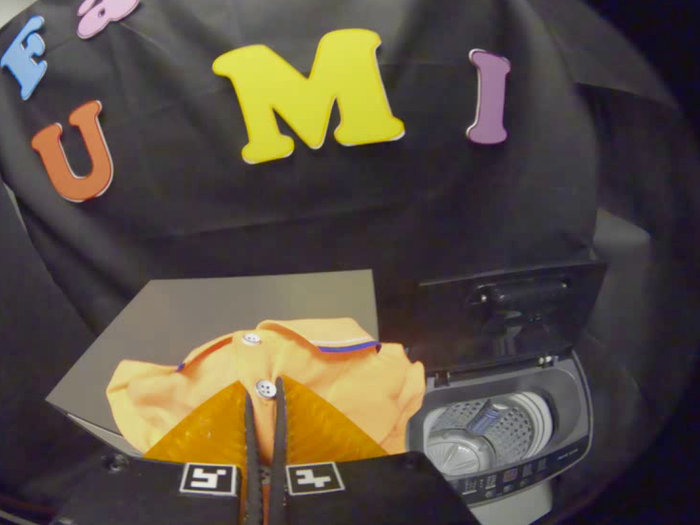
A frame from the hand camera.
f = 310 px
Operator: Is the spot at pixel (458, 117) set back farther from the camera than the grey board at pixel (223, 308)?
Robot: Yes
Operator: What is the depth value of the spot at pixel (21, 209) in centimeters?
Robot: 51 cm or so.
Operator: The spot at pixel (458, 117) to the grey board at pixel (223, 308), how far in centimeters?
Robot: It's about 68 cm.
